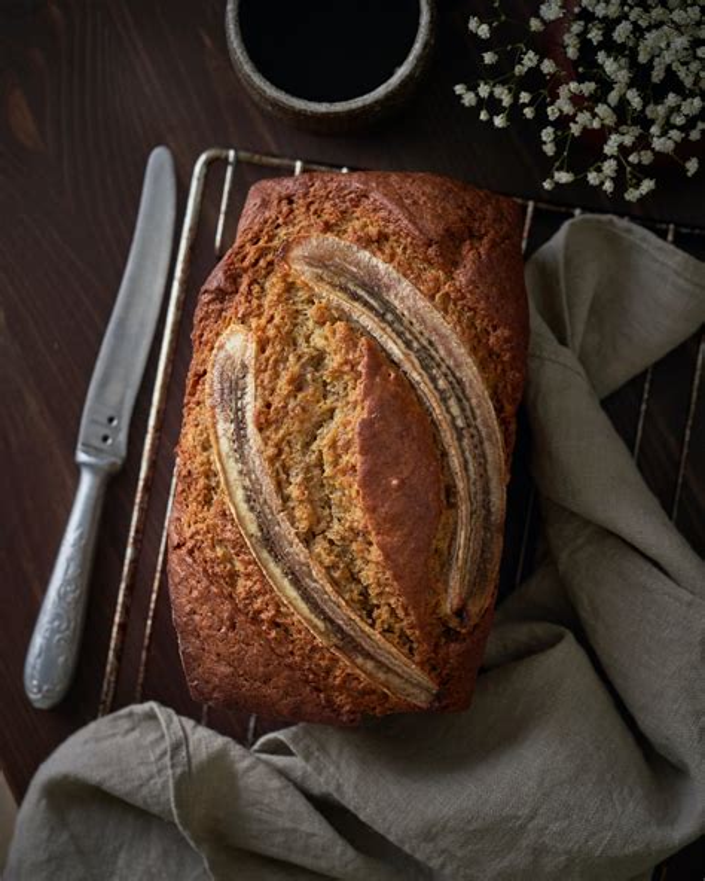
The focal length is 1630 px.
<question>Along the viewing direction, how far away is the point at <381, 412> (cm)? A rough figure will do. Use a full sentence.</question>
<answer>Along the camera's viewing axis, the point at <381, 412> is 61cm out.</answer>
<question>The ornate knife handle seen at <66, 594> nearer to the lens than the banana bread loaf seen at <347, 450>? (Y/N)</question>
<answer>N</answer>
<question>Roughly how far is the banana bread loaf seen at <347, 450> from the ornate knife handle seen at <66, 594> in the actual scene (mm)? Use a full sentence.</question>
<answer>The vector from the banana bread loaf seen at <347, 450> to the ornate knife handle seen at <66, 594> has a length of 176mm.</answer>
